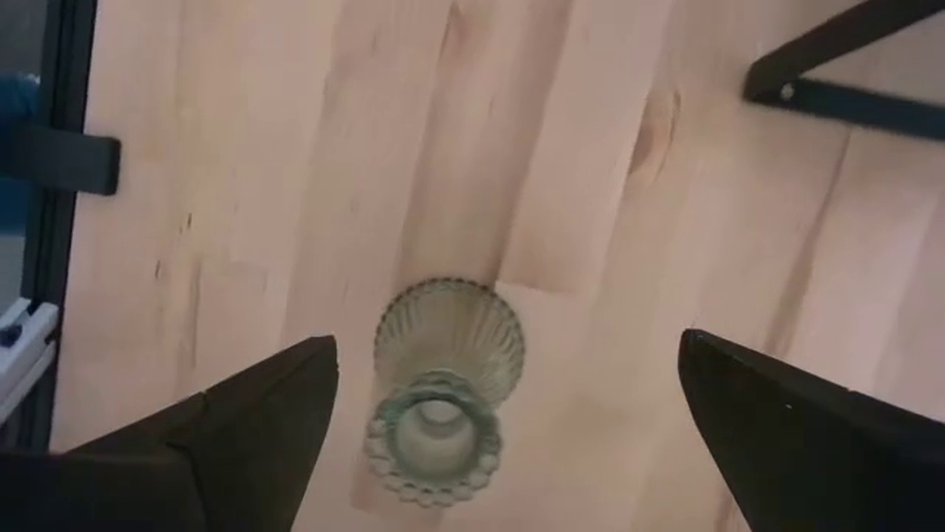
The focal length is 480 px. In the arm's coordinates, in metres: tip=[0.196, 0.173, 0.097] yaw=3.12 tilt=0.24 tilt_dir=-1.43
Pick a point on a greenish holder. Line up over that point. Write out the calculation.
Greenish holder: pixel (440, 387)
Where the gripper would land: (501, 281)
Gap right in the image: about -0.020 m
Gap up in the image: about -0.018 m
Image right, in the arm's axes = (cos(yaw), sin(yaw)) = (cos(3.12), sin(3.12)) = (-1.000, 0.022)
Image up, in the arm's axes = (-sin(yaw), cos(yaw)) = (-0.022, -1.000)
Move = gap right * image right + gap up * image up = -0.020 * (-1.000, 0.022) + (-0.018) * (-0.022, -1.000) = (0.020, 0.018) m
New position = tip + move = (0.196, 0.173) + (0.020, 0.018) = (0.216, 0.191) m
Length of the move = sqrt(0.020^2 + 0.018^2) = 0.027 m
Already lined up (within 0.02 m)? 0.027 >= 0.02, so no
